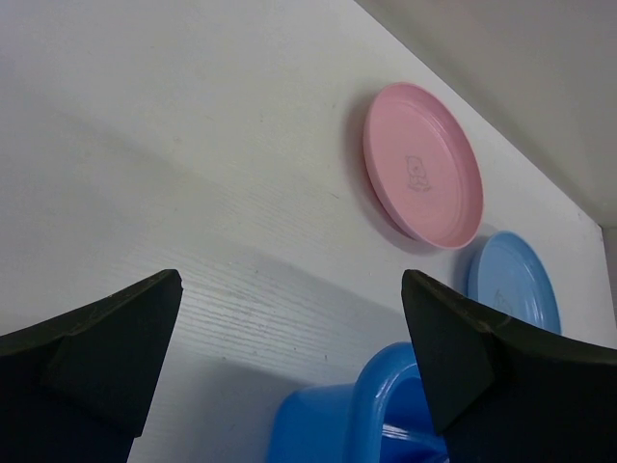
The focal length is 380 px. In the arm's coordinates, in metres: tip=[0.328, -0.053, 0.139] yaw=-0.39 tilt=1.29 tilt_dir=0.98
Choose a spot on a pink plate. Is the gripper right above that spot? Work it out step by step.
Pink plate: pixel (418, 153)
Going straight down, the gripper lands at: (189, 317)
Error right in the image ≈ 0.250 m
Error up in the image ≈ 0.208 m
Image right, in the arm's axes = (cos(yaw), sin(yaw)) = (cos(-0.39), sin(-0.39)) = (0.925, -0.380)
Image up, in the arm's axes = (-sin(yaw), cos(yaw)) = (0.380, 0.925)
Move = error right × image right + error up × image up = 0.250 × (0.925, -0.380) + 0.208 × (0.380, 0.925) = (0.310, 0.097) m
New position = tip + move = (0.328, -0.053) + (0.310, 0.097) = (0.638, 0.044) m
Distance to move = √(0.310² + 0.097²) = 0.325 m
Lined up (within 0.02 m)? 0.325 ≥ 0.02, so no
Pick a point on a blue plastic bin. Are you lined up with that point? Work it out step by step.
Blue plastic bin: pixel (373, 420)
Going straight down, the gripper lands at: (189, 317)
Error right in the image ≈ 0.049 m
Error up in the image ≈ -0.057 m
Image right, in the arm's axes = (cos(yaw), sin(yaw)) = (cos(-0.39), sin(-0.39)) = (0.925, -0.380)
Image up, in the arm's axes = (-sin(yaw), cos(yaw)) = (0.380, 0.925)
Move = error right × image right + error up × image up = 0.049 × (0.925, -0.380) + (-0.057) × (0.380, 0.925) = (0.024, -0.071) m
New position = tip + move = (0.328, -0.053) + (0.024, -0.071) = (0.352, -0.124) m
Distance to move = √(0.024² + (-0.071)²) = 0.075 m
Lined up (within 0.02 m)? 0.075 ≥ 0.02, so no
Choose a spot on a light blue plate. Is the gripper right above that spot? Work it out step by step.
Light blue plate: pixel (508, 280)
Going straight down, the gripper lands at: (189, 317)
Error right in the image ≈ 0.420 m
Error up in the image ≈ 0.077 m
Image right, in the arm's axes = (cos(yaw), sin(yaw)) = (cos(-0.39), sin(-0.39)) = (0.925, -0.380)
Image up, in the arm's axes = (-sin(yaw), cos(yaw)) = (0.380, 0.925)
Move = error right × image right + error up × image up = 0.420 × (0.925, -0.380) + 0.077 × (0.380, 0.925) = (0.418, -0.088) m
New position = tip + move = (0.328, -0.053) + (0.418, -0.088) = (0.746, -0.141) m
Distance to move = √(0.418² + (-0.088)²) = 0.427 m
Lined up (within 0.02 m)? 0.427 ≥ 0.02, so no
